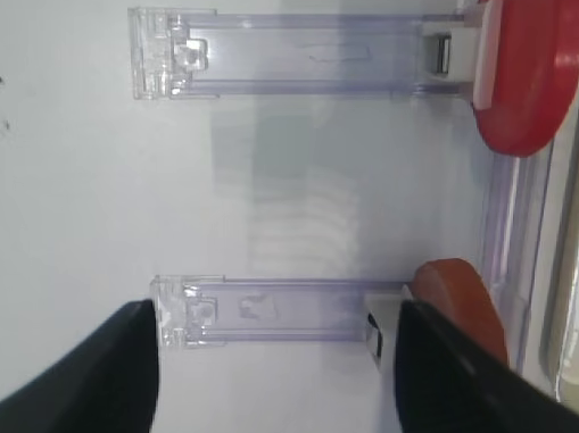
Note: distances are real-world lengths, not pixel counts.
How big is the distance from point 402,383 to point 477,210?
0.177m

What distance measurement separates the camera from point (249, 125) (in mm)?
257

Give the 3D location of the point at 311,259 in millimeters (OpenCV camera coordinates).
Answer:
(11, 22, 280)

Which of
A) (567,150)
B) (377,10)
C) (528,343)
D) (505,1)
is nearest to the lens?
(505,1)

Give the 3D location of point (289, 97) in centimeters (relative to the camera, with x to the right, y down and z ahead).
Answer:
(0.0, -5.5, 25.4)

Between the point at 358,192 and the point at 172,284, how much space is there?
0.342ft

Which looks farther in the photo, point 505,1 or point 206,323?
point 206,323

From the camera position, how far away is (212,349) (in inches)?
11.57

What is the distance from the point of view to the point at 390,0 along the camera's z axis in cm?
24.2

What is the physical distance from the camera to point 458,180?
0.270 metres

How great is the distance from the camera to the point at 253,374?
0.981ft

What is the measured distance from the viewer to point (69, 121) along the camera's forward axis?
0.254 meters

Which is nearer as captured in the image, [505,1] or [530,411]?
[530,411]

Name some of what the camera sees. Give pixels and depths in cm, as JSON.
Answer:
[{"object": "flat red tomato slice", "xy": [529, 49], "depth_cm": 18.5}]

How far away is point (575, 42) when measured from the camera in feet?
0.572

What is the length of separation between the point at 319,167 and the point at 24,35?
0.473ft

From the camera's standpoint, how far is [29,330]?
0.287m

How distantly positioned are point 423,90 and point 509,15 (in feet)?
0.208
